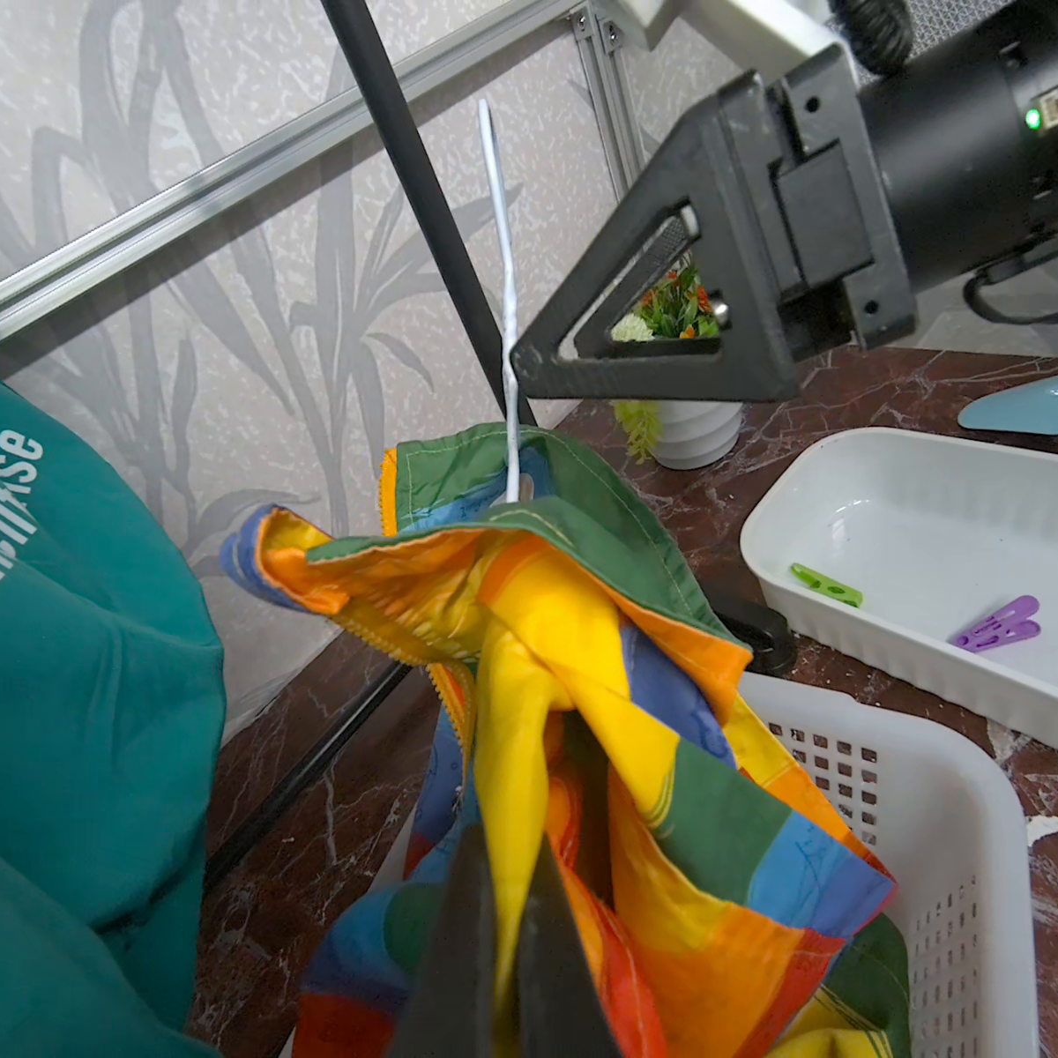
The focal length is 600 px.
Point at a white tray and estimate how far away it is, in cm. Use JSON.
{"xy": [941, 523], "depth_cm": 44.9}
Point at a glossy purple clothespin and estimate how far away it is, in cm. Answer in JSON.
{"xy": [1011, 626], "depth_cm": 36.6}
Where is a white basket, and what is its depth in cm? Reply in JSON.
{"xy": [923, 795], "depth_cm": 25.8}
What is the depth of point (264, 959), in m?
0.423
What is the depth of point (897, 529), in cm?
46.3
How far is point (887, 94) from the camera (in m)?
0.150
